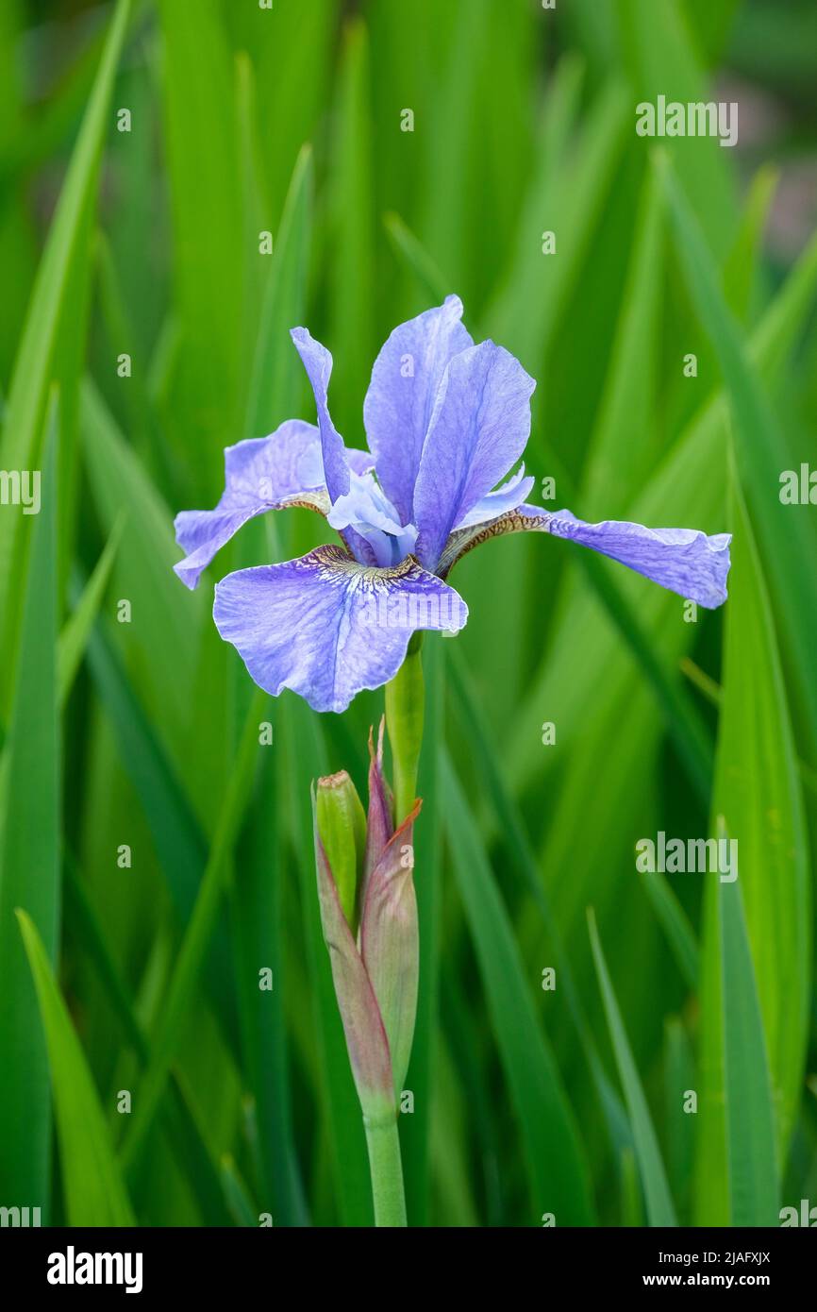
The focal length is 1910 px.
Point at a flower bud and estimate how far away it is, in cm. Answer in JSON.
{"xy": [342, 837], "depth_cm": 26.0}
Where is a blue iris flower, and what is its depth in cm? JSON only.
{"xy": [399, 513], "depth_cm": 27.1}
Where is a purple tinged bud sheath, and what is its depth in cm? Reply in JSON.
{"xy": [395, 942], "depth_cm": 26.3}
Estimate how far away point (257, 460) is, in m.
0.28
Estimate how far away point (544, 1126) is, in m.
0.32
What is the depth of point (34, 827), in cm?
31.4
